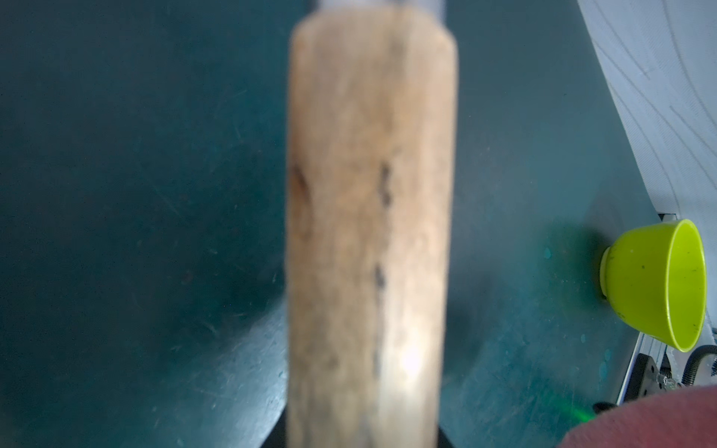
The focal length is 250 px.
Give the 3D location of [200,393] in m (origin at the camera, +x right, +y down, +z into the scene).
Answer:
(-0.064, 0.067, 0.102)

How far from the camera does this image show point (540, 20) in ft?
0.73

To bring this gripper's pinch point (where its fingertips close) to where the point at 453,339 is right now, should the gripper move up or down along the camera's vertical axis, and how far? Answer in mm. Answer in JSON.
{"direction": "down", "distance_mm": 26}

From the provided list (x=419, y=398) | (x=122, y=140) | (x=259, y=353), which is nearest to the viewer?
(x=419, y=398)

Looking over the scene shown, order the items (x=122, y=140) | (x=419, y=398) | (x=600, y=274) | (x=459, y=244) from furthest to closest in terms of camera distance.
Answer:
(x=600, y=274)
(x=459, y=244)
(x=122, y=140)
(x=419, y=398)

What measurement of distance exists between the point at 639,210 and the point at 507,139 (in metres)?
0.27

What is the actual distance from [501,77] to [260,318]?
0.751 ft

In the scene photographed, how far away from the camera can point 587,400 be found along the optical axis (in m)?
0.25

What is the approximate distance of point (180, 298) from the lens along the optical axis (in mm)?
100

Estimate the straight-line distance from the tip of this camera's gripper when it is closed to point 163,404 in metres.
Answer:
0.08

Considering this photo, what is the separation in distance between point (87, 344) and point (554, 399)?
324 mm

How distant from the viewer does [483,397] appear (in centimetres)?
18.1

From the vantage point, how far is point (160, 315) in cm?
9.7

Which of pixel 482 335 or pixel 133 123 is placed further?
pixel 482 335

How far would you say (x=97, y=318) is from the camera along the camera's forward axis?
0.09 metres

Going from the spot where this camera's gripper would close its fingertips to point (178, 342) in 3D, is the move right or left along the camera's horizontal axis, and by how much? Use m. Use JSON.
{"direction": "left", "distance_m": 0.070}

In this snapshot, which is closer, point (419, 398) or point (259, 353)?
point (419, 398)

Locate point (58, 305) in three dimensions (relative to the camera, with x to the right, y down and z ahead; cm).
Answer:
(-10.0, 2.8, 8.4)

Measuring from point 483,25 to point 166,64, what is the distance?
20.5 cm

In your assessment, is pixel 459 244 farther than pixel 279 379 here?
Yes

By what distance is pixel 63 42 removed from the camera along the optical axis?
0.279 ft

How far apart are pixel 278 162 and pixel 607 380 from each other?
15.46 inches

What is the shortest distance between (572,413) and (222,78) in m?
0.37

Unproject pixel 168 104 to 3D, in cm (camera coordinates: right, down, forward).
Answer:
(-7.4, -4.2, 9.8)

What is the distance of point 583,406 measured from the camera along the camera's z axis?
0.809ft

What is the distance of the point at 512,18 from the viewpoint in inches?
8.01

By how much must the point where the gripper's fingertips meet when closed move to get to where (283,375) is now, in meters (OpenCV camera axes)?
(-0.034, 0.019, 0.023)
